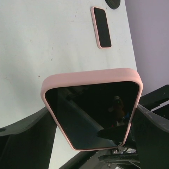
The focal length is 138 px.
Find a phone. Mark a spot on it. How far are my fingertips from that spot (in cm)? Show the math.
Where the fingertips would meet: pixel (94, 101), depth ~ 14.9 cm
Phone: pixel (101, 26), depth ~ 51.3 cm
Forward = object depth - fingertip depth = 51.3 - 14.9 = 36.4 cm
Right of the fingertips ~ 2.3 cm
Down from the fingertips ~ -23.9 cm
Total distance = sqrt(forward**2 + right**2 + down**2) = sqrt(36.4**2 + 2.3**2 + (-23.9)**2) = 43.6 cm
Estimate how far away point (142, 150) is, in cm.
11.0
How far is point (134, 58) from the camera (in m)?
0.710
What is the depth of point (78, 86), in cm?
9.9
